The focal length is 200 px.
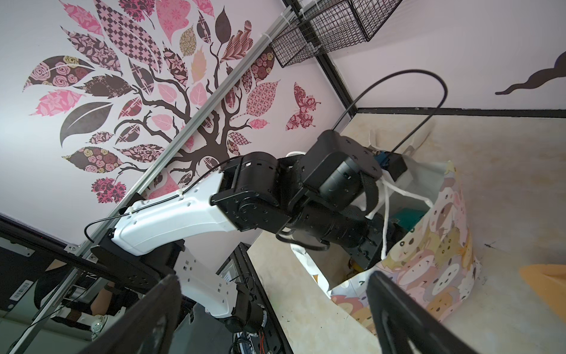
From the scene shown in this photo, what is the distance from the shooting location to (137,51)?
537mm

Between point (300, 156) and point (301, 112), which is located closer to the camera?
point (300, 156)

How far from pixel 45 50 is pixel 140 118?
0.24 metres

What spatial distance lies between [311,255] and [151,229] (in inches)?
9.78

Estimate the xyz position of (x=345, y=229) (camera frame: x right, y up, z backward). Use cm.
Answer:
(8.0, -6.4, -26.9)

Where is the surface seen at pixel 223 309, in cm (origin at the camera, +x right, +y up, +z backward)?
(-12.9, -26.7, -43.8)

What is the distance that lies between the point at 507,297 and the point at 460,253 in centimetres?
14.5

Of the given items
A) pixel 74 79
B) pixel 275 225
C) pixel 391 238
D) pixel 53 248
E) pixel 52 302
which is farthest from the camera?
pixel 52 302

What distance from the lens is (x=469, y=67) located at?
0.51 meters

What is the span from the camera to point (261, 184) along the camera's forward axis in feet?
0.72

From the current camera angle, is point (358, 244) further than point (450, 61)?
No

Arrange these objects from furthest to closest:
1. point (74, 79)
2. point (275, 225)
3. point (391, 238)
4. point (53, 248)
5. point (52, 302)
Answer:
point (52, 302)
point (53, 248)
point (74, 79)
point (391, 238)
point (275, 225)

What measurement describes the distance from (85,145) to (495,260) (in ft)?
3.17

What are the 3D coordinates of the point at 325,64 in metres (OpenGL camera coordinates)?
(0.166, 0.417, -0.789)

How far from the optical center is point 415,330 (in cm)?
6.9

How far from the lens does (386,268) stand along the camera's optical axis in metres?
0.23

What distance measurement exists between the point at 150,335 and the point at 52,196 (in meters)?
0.77

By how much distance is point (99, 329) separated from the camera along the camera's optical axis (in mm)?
989

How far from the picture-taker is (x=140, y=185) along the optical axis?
0.61 metres

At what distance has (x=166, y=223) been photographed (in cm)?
26.8

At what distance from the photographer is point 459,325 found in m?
0.34

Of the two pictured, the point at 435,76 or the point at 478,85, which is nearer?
the point at 478,85

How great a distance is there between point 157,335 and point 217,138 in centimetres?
67.4
